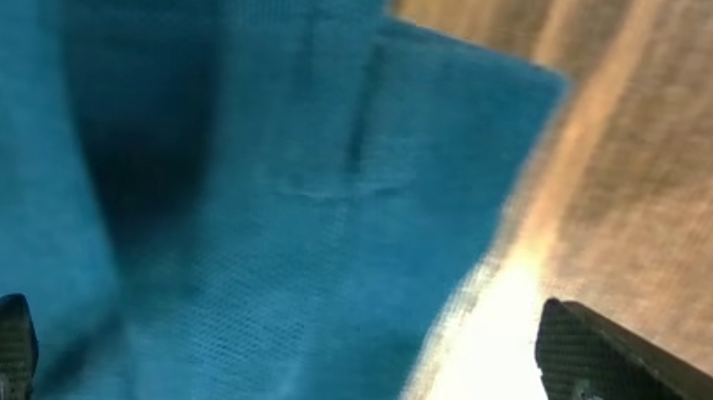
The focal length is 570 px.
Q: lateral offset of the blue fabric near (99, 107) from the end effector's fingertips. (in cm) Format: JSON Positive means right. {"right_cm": -3.6}
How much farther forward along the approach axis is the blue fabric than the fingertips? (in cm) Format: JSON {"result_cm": 2.1}
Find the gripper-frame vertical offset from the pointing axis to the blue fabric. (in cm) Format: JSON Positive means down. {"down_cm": -3.0}
